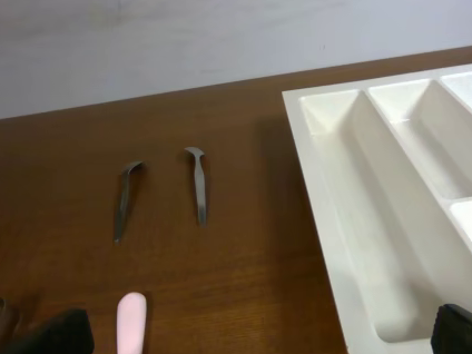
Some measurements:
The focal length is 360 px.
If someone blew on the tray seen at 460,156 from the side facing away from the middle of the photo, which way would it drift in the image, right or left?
Left
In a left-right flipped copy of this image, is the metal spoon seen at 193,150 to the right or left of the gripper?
Right
